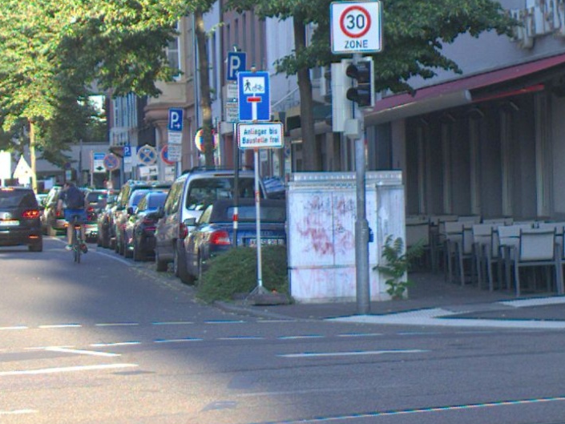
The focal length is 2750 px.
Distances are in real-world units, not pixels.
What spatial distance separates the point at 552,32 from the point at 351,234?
222 inches

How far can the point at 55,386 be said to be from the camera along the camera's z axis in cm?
2016

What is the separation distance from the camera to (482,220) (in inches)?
1588

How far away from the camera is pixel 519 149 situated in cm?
4241

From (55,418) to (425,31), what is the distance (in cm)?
1961

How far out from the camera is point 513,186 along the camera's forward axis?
42667mm

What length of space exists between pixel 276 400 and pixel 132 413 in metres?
1.23

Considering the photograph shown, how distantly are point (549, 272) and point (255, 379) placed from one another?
56.1 feet

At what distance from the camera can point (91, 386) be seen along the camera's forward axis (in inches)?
792

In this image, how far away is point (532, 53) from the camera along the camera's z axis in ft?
135

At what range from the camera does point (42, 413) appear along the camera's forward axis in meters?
17.7

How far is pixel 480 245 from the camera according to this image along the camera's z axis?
40199mm

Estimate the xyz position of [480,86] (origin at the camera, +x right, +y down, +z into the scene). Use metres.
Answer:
(2.79, -1.74, 38.81)

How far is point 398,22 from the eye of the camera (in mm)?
32213

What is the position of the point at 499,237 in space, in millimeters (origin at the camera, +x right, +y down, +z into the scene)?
(3004, 348, 38187)

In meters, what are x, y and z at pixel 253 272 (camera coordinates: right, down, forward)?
(-0.39, 0.79, 36.45)
